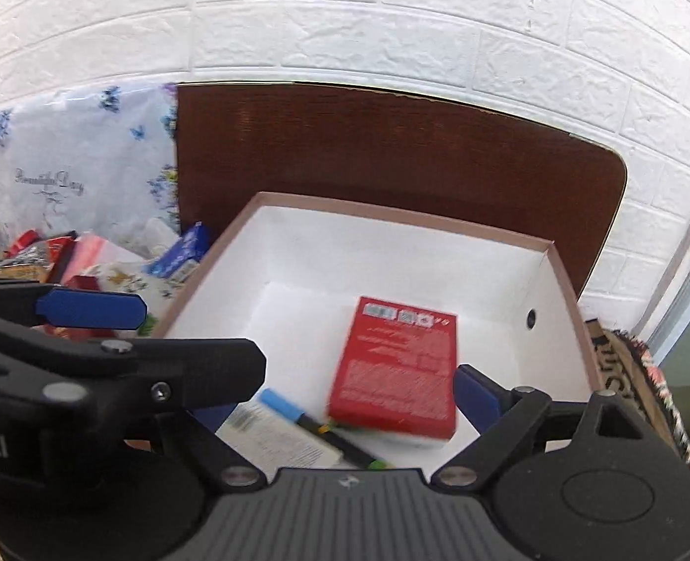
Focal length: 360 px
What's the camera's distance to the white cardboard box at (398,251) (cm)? around 37.2 centimetres
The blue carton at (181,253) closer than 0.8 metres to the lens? yes
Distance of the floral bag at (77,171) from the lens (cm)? around 37.6 centimetres
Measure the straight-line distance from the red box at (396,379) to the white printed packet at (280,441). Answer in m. around 0.105 metres
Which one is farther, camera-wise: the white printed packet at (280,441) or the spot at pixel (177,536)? the white printed packet at (280,441)
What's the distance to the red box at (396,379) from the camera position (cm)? around 28.8 centimetres
